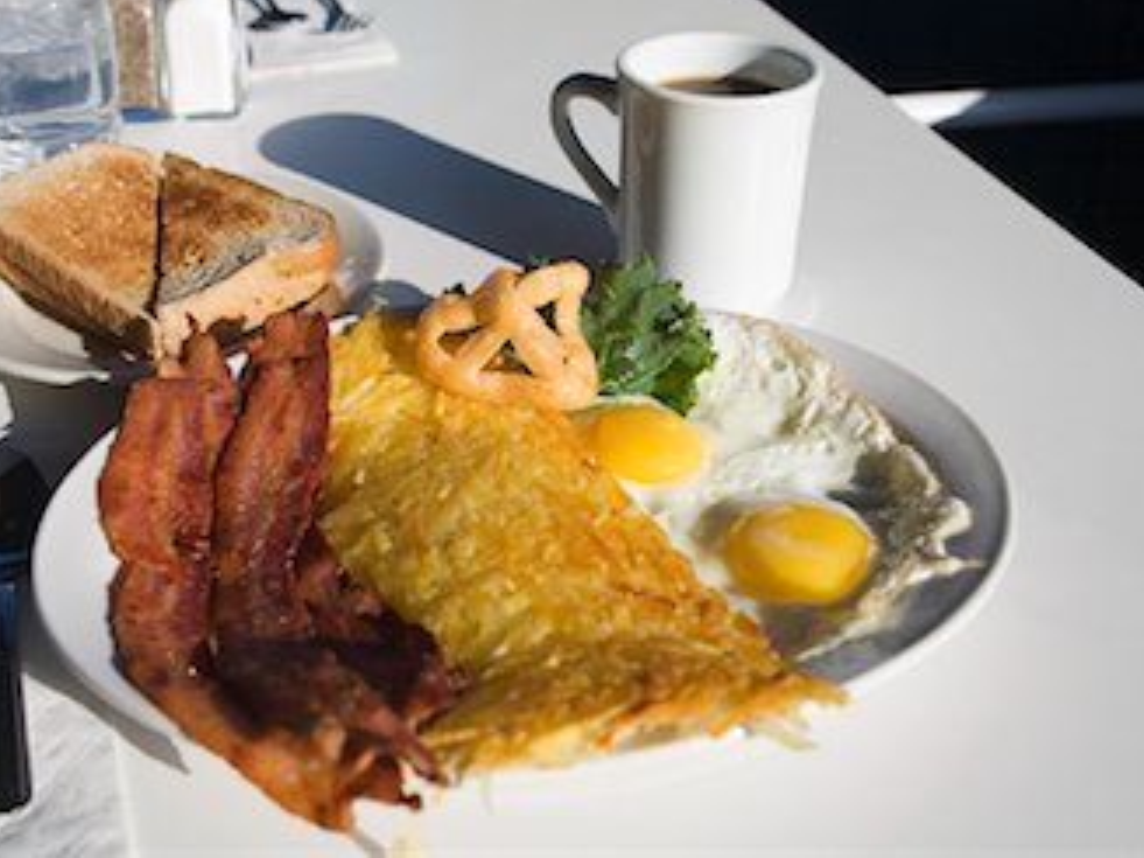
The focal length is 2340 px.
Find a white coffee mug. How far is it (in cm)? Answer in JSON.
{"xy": [704, 159], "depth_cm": 86.4}
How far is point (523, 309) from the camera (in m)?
0.768
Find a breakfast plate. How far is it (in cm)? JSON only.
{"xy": [848, 663], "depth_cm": 65.9}
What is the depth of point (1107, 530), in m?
0.761
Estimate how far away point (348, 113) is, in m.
1.100
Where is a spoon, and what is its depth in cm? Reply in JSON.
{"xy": [5, 572], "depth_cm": 73.4}
